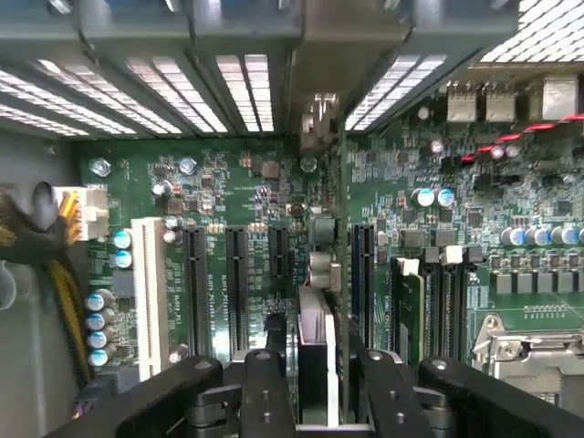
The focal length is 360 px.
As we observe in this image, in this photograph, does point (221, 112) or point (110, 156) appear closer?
point (221, 112)

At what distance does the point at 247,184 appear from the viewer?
0.17 meters

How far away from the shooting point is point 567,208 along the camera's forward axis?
7.03 inches

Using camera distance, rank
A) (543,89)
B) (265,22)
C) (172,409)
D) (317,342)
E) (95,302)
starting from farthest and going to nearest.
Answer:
(95,302) > (543,89) > (317,342) > (172,409) > (265,22)

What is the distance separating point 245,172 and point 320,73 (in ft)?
0.30

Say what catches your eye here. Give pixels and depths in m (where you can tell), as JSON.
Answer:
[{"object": "green motherboard", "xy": [229, 192], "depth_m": 0.175}, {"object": "silvery metal bracket", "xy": [318, 118]}, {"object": "gpu", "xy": [316, 351], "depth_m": 0.115}]

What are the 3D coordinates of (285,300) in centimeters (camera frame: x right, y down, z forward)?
(-0.3, 3.8, 17.8)

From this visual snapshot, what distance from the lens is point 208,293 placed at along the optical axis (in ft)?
0.58

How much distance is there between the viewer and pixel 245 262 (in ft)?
0.58

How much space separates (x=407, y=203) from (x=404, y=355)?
72 millimetres

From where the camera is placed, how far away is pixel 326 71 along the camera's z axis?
0.09 metres

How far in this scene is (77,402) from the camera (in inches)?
6.25

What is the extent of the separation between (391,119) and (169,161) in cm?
10.4

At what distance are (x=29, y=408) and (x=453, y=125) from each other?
22.5cm

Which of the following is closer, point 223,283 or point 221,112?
point 221,112

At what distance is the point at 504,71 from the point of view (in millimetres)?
144

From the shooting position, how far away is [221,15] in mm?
66

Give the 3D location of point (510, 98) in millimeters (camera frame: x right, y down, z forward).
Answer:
(99, -57, 160)
